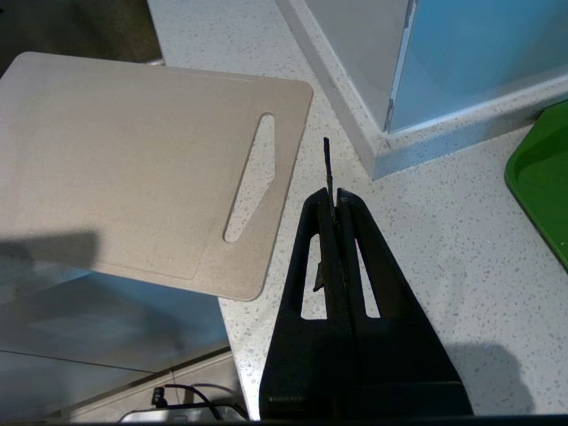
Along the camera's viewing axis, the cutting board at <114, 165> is 0.390 m out.
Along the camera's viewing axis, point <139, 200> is 0.371 m out.
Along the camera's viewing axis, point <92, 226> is 0.363 m out.
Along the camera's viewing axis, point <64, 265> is 0.351 m out.
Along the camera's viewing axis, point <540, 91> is 0.335 m out.
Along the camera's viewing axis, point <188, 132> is 0.399 m out.
